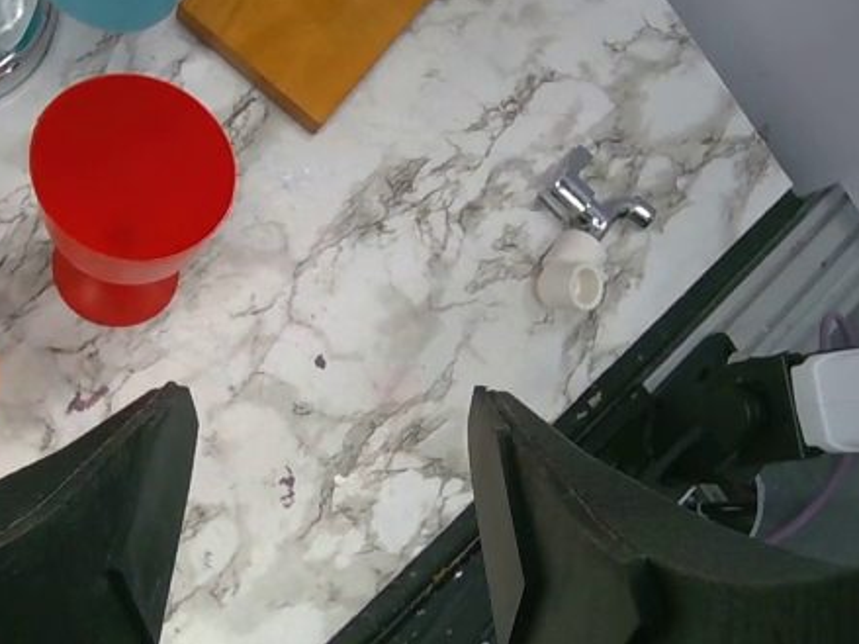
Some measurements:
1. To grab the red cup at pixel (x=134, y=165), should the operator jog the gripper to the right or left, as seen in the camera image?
left
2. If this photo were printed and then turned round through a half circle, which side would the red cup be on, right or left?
right
